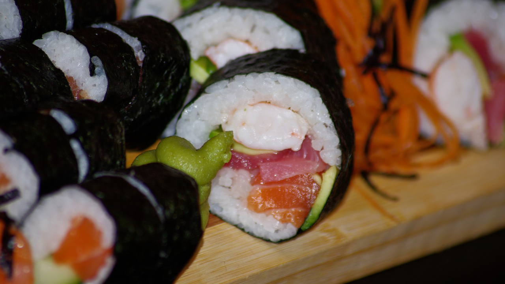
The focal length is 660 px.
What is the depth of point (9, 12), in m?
0.18
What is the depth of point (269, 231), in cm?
19.5
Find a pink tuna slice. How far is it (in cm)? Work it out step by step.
Position in the image: (281, 163)
Endpoints: (225, 165), (322, 161)
Size in the image = √((322 - 225)² + (165 - 161)²) = 97 px
Physical size ≈ 2.9 cm
Depth = focal length × physical size / size in the image = 660 × 2.9 / 97 = 19.7 cm
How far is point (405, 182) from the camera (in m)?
0.24
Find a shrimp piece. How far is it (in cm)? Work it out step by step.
Position in the image: (267, 127)
Endpoints: (225, 122), (306, 132)
Size in the image = √((306 - 225)² + (132 - 122)²) = 82 px
Physical size ≈ 2.4 cm
Depth = focal length × physical size / size in the image = 660 × 2.4 / 82 = 19.3 cm
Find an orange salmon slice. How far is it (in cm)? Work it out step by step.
Position in the image: (284, 198)
Endpoints: (247, 199), (317, 197)
Size in the image = √((317 - 247)² + (199 - 197)²) = 70 px
Physical size ≈ 2.0 cm
Depth = focal length × physical size / size in the image = 660 × 2.0 / 70 = 18.9 cm
